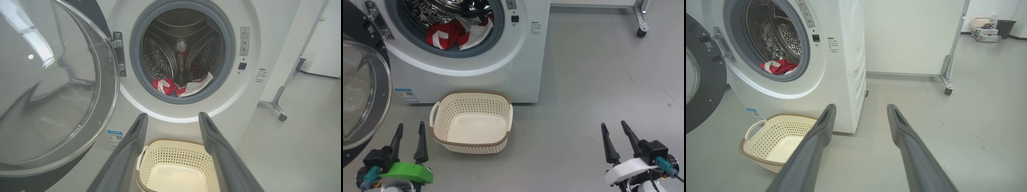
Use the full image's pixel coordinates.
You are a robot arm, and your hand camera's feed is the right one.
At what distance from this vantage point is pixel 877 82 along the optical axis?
3.668 feet

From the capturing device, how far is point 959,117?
747 mm

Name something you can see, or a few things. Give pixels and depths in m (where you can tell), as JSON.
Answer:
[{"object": "small basket", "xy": [978, 22], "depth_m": 2.158}, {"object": "dark bin", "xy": [1005, 27]}]

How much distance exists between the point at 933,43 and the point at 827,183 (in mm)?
1020

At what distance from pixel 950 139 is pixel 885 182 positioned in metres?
0.399

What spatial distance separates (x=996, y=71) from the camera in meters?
1.189

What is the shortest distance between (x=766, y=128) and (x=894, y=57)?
91.5cm

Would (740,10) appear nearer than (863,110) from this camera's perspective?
Yes

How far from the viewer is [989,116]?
0.741m

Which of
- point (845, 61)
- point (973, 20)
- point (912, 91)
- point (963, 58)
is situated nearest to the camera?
point (845, 61)

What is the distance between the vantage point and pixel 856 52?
54.4 centimetres

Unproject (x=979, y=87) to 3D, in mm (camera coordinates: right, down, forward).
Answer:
(935, -138, 977)

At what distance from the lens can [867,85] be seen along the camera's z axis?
107.8cm

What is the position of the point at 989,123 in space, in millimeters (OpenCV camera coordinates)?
(726, 92, 699)

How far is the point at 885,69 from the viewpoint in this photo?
1.054m

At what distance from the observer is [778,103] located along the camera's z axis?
1.966 feet

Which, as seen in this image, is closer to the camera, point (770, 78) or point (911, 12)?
point (770, 78)

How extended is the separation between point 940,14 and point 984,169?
2.757 feet
